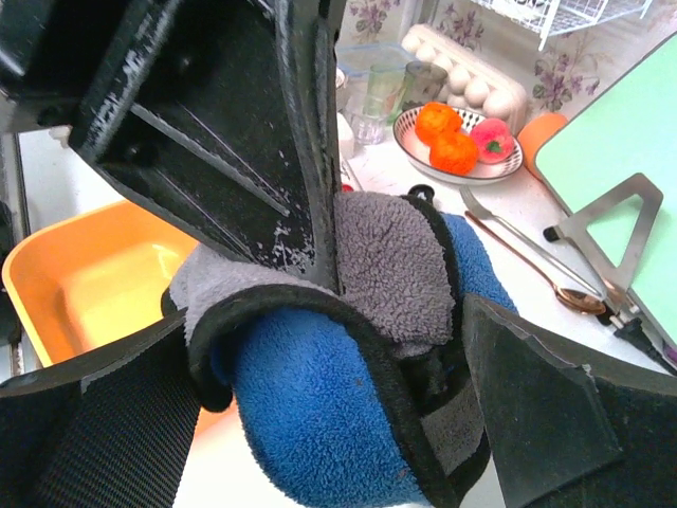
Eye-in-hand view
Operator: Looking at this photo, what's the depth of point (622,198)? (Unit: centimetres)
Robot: 46 cm from the camera.
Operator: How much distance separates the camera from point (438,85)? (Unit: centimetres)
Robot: 71 cm.
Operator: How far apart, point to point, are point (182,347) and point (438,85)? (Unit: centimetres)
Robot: Somewhere around 71 cm.
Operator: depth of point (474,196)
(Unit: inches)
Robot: Close to 24 in.
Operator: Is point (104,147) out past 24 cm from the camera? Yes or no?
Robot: no
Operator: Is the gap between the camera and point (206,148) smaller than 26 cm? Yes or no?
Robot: yes
